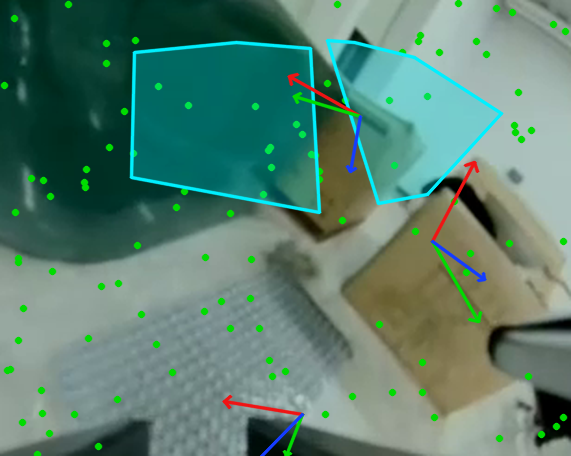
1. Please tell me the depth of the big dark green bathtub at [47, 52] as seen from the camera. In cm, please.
Somewhere near 17.8 centimetres.
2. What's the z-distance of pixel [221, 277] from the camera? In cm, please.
Estimated at 67.7 centimetres.
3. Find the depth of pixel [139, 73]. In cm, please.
Looks like 26.8 centimetres.
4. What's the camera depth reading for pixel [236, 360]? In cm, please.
Looks like 50.7 centimetres.
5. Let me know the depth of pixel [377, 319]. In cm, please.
Approximately 87.5 centimetres.
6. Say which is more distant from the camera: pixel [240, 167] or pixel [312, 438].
Pixel [240, 167] is the more distant one.
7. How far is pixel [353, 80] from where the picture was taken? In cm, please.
Roughly 213.1 centimetres from the viewpoint.
